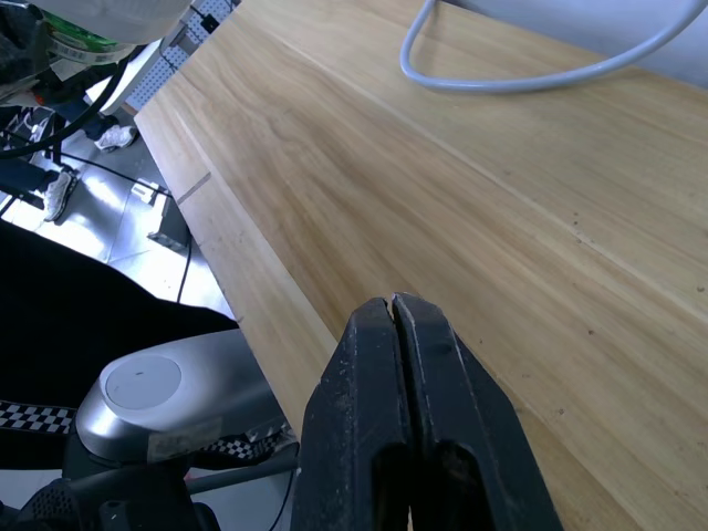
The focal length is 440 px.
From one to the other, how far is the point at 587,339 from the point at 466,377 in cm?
14.1

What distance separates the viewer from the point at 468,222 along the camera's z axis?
23.4 cm

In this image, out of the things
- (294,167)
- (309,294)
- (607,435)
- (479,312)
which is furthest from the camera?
(294,167)

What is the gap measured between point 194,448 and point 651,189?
0.35 m

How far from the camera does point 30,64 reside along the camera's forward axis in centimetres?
16.5

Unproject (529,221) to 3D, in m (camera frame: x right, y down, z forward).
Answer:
(0.089, -0.021, 0.217)

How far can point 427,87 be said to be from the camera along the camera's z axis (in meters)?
0.30

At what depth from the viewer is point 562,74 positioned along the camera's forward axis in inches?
9.67

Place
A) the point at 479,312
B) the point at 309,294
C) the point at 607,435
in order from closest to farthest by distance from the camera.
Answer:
1. the point at 607,435
2. the point at 479,312
3. the point at 309,294

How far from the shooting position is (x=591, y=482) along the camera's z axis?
0.523ft

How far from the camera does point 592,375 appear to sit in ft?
0.57

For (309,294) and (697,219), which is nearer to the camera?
(697,219)

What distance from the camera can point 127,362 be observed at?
354mm

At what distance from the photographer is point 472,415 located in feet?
0.20

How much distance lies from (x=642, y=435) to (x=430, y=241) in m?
0.13

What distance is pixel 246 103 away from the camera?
0.42m

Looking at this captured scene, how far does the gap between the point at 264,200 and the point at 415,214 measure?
13.5 cm

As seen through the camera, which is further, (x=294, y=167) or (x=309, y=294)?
(x=294, y=167)

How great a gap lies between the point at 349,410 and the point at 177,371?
0.33 meters

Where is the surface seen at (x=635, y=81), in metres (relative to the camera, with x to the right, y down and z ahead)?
(0.153, -0.098, 0.230)

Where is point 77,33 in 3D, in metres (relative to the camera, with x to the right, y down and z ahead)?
(-0.103, -0.086, 0.159)

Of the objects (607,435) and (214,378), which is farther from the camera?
(214,378)

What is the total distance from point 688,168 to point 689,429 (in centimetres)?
11.7
